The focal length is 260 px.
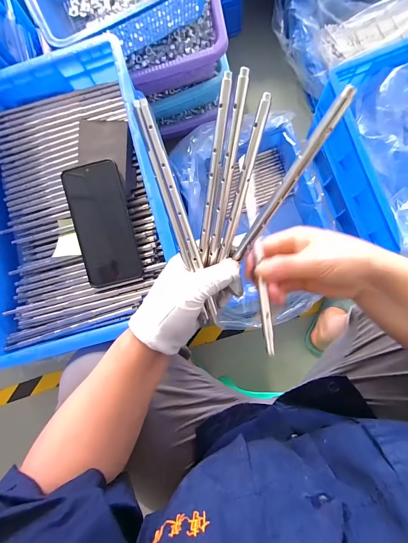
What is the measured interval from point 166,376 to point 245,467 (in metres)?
0.168

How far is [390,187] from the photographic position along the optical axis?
0.575 meters

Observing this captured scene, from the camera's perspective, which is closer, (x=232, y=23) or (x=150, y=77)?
(x=150, y=77)

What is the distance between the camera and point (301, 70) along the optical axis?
69.8 cm

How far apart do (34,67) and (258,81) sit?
714 mm

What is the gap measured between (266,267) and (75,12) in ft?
2.103

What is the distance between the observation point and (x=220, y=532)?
0.568 feet

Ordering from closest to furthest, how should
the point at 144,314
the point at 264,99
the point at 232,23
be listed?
the point at 264,99 → the point at 144,314 → the point at 232,23

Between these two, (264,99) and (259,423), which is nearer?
(264,99)

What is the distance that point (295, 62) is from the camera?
0.698 metres

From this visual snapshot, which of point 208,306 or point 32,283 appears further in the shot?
point 32,283

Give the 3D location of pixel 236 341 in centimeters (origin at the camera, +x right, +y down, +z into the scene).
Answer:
(9.1, 19.6, 72.1)

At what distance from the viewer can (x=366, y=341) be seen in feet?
1.162

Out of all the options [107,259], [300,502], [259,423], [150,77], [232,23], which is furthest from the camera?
[232,23]

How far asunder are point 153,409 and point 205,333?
396mm

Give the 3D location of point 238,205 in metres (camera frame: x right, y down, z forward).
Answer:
(0.030, -0.057, 0.224)

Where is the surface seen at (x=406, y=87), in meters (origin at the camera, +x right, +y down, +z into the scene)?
(0.428, -0.388, 0.542)

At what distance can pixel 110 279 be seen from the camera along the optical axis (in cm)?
36.0

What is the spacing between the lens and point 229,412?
1.263 ft

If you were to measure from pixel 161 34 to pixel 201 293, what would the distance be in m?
0.553

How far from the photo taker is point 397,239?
49.6 cm

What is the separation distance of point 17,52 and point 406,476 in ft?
2.626

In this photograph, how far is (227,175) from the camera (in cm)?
20.9
